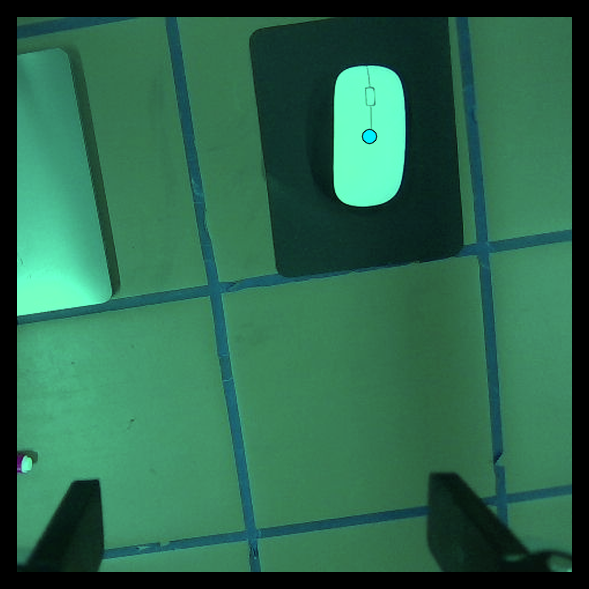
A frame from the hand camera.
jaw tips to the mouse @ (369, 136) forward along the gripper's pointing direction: 293 mm.
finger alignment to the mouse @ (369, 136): Right: 106 mm / up: 154 mm.
